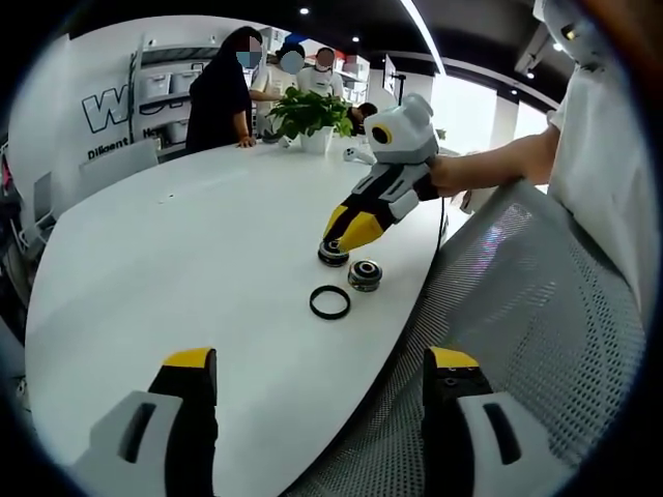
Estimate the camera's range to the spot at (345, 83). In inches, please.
137.9 inches
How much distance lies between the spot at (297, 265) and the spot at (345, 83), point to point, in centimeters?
477.8 centimeters
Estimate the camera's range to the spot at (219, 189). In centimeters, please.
48.9 centimeters
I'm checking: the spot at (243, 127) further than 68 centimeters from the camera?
yes
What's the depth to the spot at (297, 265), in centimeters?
28.6 centimeters
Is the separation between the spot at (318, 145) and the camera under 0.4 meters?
no
